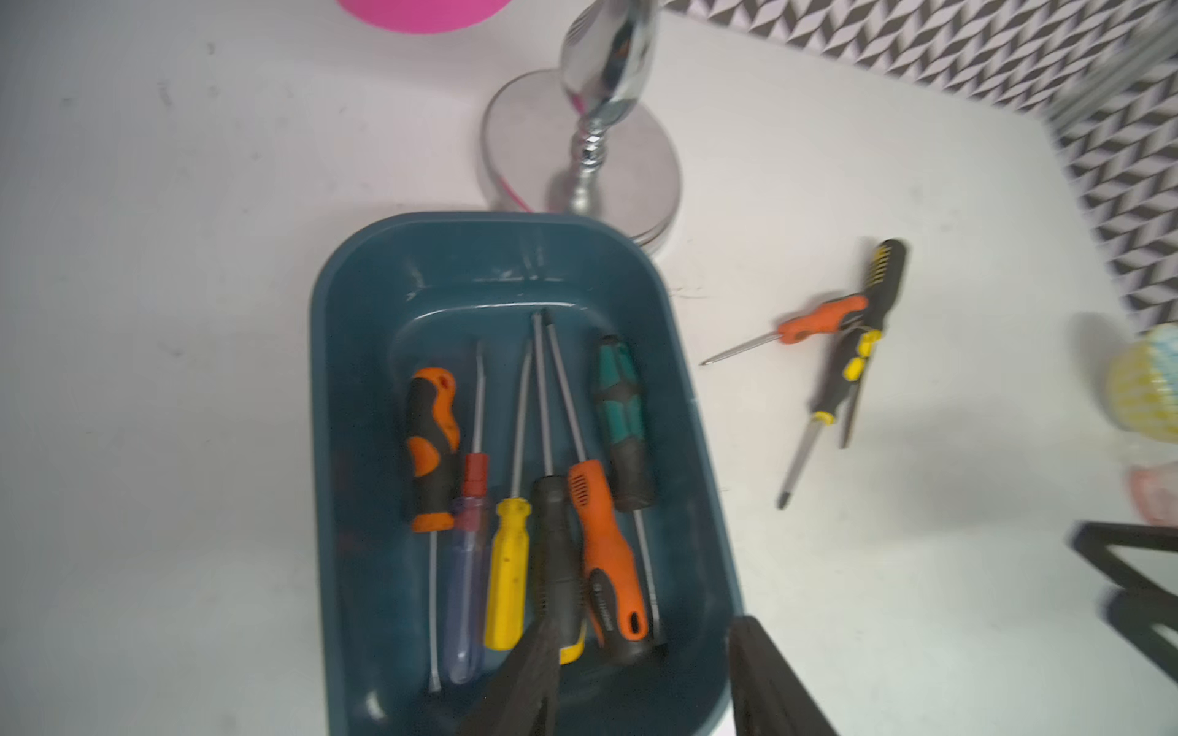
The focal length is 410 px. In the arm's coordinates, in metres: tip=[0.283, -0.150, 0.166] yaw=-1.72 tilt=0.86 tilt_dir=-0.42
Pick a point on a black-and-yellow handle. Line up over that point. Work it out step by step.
Black-and-yellow handle: at (558, 554)
Spot straight below the gripper: (545, 585)
Gap right in the picture ~ 0.006 m
Gap up in the picture ~ 0.014 m
Picture right, in the arm's axes = (cos(yaw), sin(yaw)) = (cos(-1.72), sin(-1.72)) = (-0.149, -0.989)
Picture up, in the arm's axes = (-sin(yaw), cos(yaw)) = (0.989, -0.149)
Move = gap right * picture right + gap up * picture up = 0.006 * (-0.149, -0.989) + 0.014 * (0.989, -0.149) = (0.013, -0.008) m
New position = tip + move = (0.283, -0.150) + (0.013, -0.008) = (0.296, -0.158) m
Length of the move = sqrt(0.013**2 + (-0.008)**2) = 0.015 m
Lined up already (within 0.02 m)? 0.015 < 0.02, so yes
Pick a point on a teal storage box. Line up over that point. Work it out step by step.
Teal storage box: at (325, 382)
Spot straight below the gripper: (545, 585)
Gap right in the picture ~ -0.098 m
Gap up in the picture ~ 0.074 m
Picture right, in the arm's axes = (cos(yaw), sin(yaw)) = (cos(-1.72), sin(-1.72)) = (-0.149, -0.989)
Picture up, in the arm's axes = (-sin(yaw), cos(yaw)) = (0.989, -0.149)
Move = gap right * picture right + gap up * picture up = -0.098 * (-0.149, -0.989) + 0.074 * (0.989, -0.149) = (0.088, 0.086) m
New position = tip + move = (0.283, -0.150) + (0.088, 0.086) = (0.371, -0.064) m
Length of the move = sqrt(0.088**2 + 0.086**2) = 0.123 m
Lined up already (within 0.02 m)? 0.123 >= 0.02, so no
